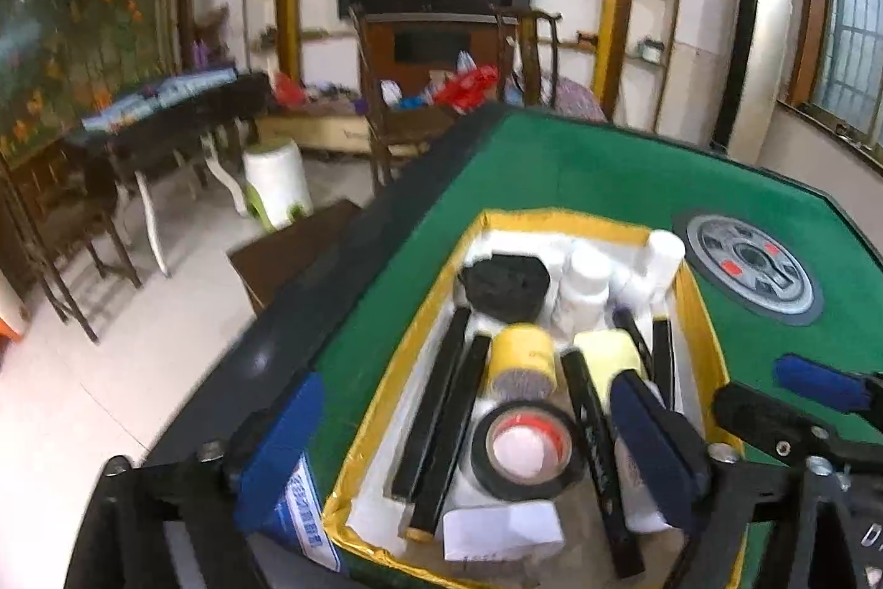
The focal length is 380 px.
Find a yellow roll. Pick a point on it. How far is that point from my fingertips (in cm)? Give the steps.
Where the fingertips would meet: at (465, 364), depth: about 13.1 cm
Yellow roll: at (522, 354), depth: about 21.1 cm
Ahead = object depth - fingertip depth = 21.1 - 13.1 = 8.0 cm
Right of the fingertips: about 3.2 cm
Down from the fingertips: about 1.6 cm
Straight-line distance = sqrt(ahead^2 + right^2 + down^2) = sqrt(8.0^2 + 3.2^2 + 1.6^2) = 8.8 cm
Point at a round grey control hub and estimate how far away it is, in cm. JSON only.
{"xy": [751, 269], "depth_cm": 36.2}
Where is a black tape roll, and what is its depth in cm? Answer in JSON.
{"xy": [525, 450], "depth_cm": 19.9}
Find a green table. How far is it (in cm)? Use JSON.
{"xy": [596, 169], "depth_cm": 54.1}
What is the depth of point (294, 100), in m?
2.342
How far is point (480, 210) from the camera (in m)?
0.420
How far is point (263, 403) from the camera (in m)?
0.208
